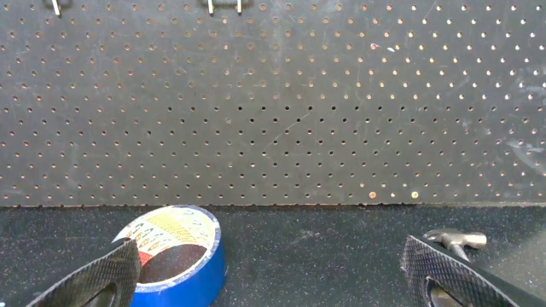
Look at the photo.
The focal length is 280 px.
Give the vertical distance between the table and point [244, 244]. It's 0 millimeters up.
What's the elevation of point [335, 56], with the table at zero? It's 166 millimeters up.
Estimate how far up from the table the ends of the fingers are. The drop is 149 millimeters.
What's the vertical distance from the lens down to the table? The camera is at 226 millimeters.
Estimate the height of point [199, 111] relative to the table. It's 110 millimeters up.
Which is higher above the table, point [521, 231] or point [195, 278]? Point [195, 278] is higher.
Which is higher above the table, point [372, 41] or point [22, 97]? Point [372, 41] is higher.
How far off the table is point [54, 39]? Its height is 183 millimeters.
